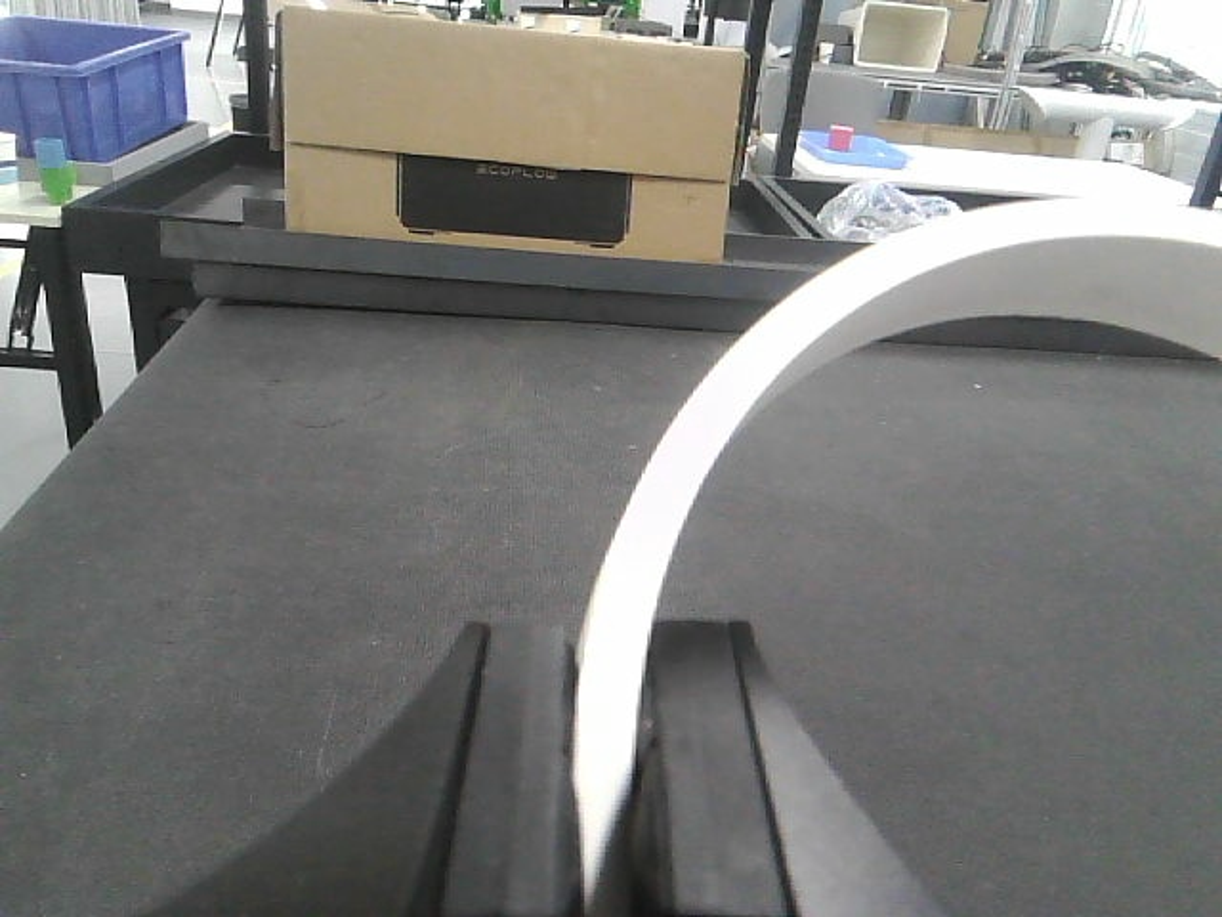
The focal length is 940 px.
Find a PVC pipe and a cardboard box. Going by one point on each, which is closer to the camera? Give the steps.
PVC pipe: at (726, 413), depth ≈ 11.2 cm
Cardboard box: at (506, 127), depth ≈ 96.0 cm
Depths: 11.2 < 96.0
Answer: PVC pipe
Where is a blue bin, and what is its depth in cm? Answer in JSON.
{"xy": [86, 88], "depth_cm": 144.7}
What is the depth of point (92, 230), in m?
1.332
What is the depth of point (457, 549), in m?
0.635
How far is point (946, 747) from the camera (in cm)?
51.2
